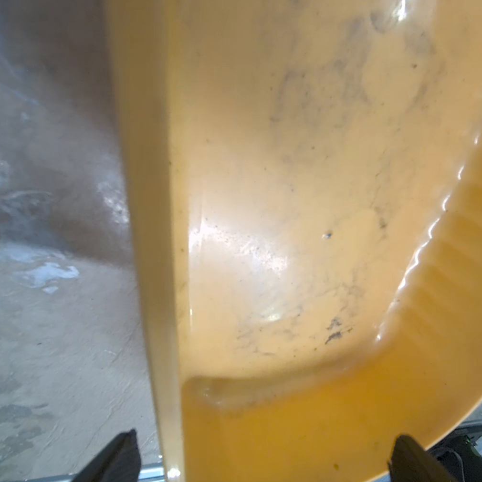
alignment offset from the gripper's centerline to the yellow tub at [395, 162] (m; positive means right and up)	0.05, 0.07
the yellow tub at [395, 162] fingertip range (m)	0.11
